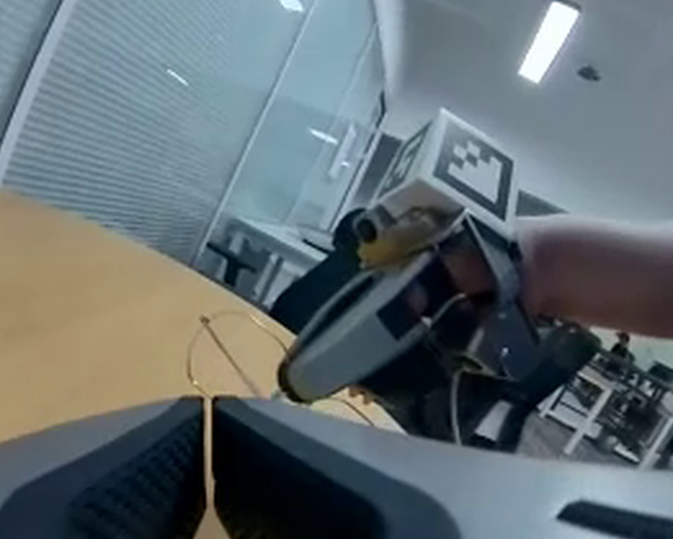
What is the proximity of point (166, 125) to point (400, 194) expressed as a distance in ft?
3.353

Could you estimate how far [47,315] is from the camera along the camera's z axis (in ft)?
1.000

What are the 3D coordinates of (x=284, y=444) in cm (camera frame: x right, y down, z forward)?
(-1.0, 3.8, 8.3)

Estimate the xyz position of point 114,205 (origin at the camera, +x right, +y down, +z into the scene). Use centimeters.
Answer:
(-63.4, -18.1, 98.8)

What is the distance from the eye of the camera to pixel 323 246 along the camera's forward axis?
204.3cm

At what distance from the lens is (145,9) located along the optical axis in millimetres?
727

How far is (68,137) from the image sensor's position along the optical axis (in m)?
0.713

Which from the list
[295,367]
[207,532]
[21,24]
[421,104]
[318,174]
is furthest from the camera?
[421,104]

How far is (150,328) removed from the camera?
40.8cm

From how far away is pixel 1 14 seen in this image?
42.4 cm

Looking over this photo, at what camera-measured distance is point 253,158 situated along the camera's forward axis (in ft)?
5.523

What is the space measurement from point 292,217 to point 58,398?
2.541 m

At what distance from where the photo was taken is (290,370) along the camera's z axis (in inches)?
7.93

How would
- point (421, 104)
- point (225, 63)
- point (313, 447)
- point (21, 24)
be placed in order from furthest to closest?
point (421, 104)
point (225, 63)
point (21, 24)
point (313, 447)

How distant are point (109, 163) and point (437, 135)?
37.19 inches

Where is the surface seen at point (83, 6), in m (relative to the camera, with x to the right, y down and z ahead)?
(-0.489, -0.549, 0.572)

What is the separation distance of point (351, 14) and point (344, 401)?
84.05 inches

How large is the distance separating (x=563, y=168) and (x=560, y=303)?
4.463 m

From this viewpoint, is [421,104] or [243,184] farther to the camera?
[421,104]

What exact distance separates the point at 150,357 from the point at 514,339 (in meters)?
0.312

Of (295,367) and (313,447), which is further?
(295,367)

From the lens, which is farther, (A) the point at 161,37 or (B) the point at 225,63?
(B) the point at 225,63

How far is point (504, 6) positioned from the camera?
2.758m
